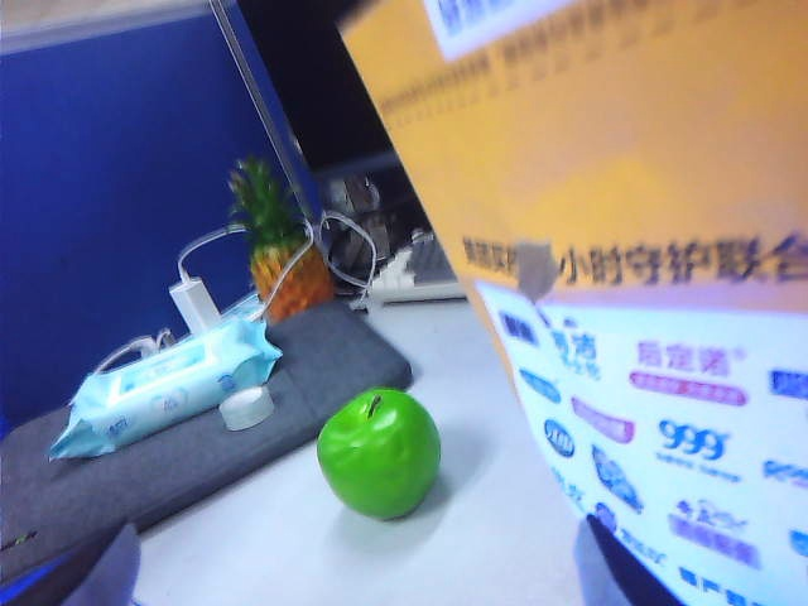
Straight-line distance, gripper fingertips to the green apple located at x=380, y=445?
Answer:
26.6 centimetres
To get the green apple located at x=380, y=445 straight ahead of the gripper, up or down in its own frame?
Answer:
down
